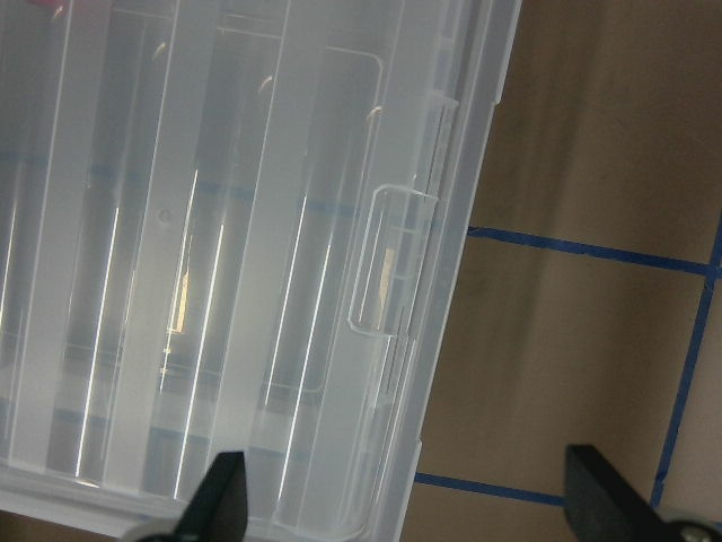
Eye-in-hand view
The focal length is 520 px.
the surface at (590, 123) observed depth: 0.458 metres
camera range to the surface at (556, 88): 0.455 metres
the surface at (645, 203)–the surface at (556, 88) distance: 0.130 metres
measured depth of the surface at (645, 203): 0.464 metres
estimated 3D distance, the surface at (656, 259) to the surface at (590, 123): 0.136 metres
